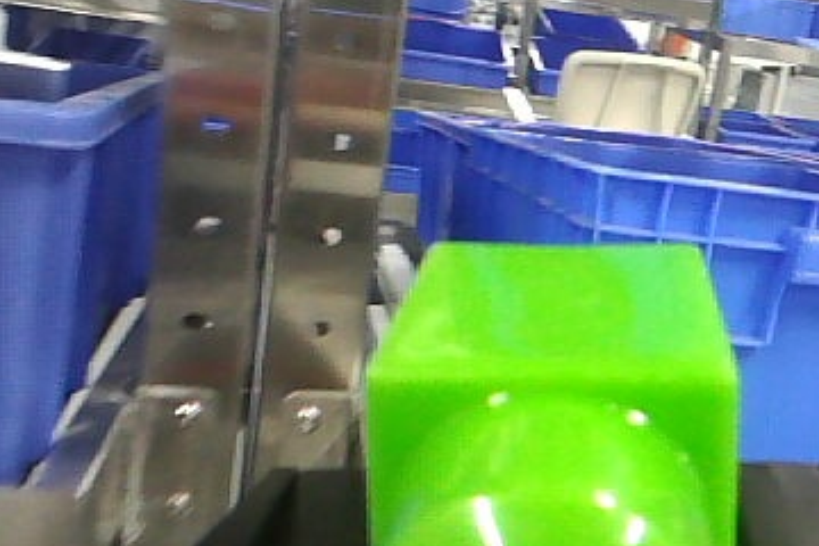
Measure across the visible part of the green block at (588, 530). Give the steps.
Physical size ≈ 2.9 cm
Opposite edges: (370, 528), (737, 532)
Size in pixels = √((737 - 370)² + (532 - 528)²) = 367 px
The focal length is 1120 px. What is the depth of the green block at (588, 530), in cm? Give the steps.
Distance from the camera = focal length × physical size / size in pixels = 1120 × 2.9 / 367 = 8.9 cm
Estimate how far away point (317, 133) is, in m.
0.54
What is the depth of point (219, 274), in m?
0.54
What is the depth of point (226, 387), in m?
0.55
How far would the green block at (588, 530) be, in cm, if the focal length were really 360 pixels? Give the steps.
Distance from the camera = focal length × physical size / size in pixels = 360 × 2.9 / 367 = 2.8 cm
